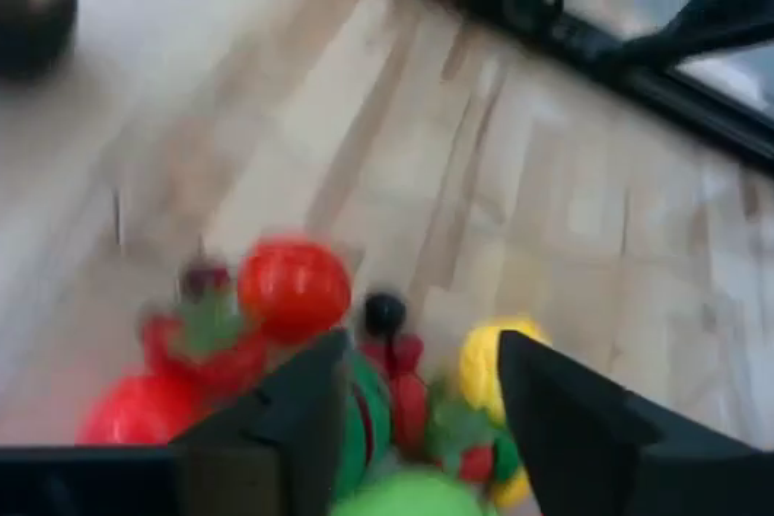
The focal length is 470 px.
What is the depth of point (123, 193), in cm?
26.4
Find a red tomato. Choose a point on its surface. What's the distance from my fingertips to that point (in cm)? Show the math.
Where the fingertips would meet: at (425, 349), depth ~ 11.0 cm
Red tomato: at (293, 286), depth ~ 20.8 cm
Ahead = object depth - fingertip depth = 20.8 - 11.0 = 9.8 cm
Right of the fingertips ~ -4.9 cm
Down from the fingertips ~ -1.0 cm
Straight-line distance = sqrt(ahead**2 + right**2 + down**2) = sqrt(9.8**2 + (-4.9)**2 + (-1.0)**2) = 11.0 cm
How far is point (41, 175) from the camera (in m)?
0.254
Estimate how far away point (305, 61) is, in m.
0.355
